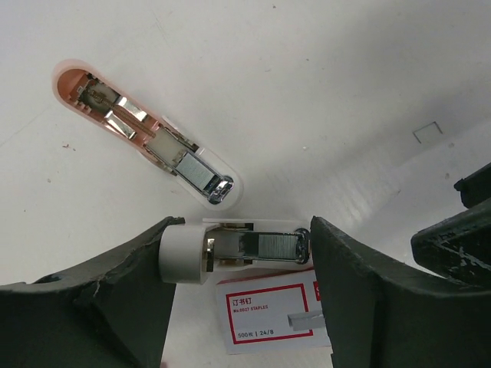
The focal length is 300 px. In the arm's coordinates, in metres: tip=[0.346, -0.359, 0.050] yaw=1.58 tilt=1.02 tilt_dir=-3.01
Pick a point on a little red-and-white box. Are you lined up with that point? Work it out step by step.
Little red-and-white box: pixel (268, 312)
Where the gripper would land if lowered vertically: (255, 223)
Offset right in the image ≈ 0.010 m
Offset up in the image ≈ -0.046 m
Image right, in the arm's axes = (cos(yaw), sin(yaw)) = (cos(1.58), sin(1.58)) = (-0.009, 1.000)
Image up, in the arm's axes = (-sin(yaw), cos(yaw)) = (-1.000, -0.009)
Move = offset right × image right + offset up × image up = 0.010 × (-0.009, 1.000) + (-0.046) × (-1.000, -0.009) = (0.046, 0.010) m
Goal = tip + move = (0.346, -0.359) + (0.046, 0.010) = (0.392, -0.349) m
Distance to move = √(0.046² + 0.010²) = 0.047 m
Lined up (within 0.02 m)? 0.047 ≥ 0.02, so no
